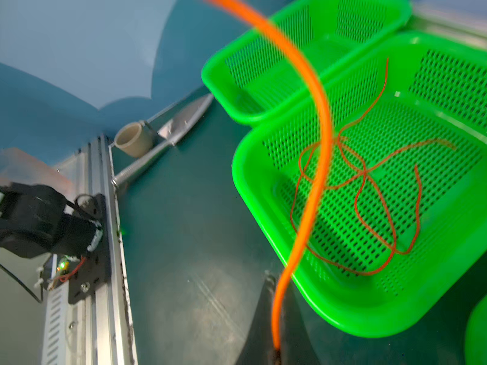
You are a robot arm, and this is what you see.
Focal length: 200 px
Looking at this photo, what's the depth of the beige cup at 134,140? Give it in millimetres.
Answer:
around 464 millimetres
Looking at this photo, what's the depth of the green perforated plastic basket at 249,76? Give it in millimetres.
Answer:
around 519 millimetres
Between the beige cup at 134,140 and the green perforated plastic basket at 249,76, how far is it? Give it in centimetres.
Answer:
around 30.7 centimetres
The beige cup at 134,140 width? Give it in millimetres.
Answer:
around 86 millimetres
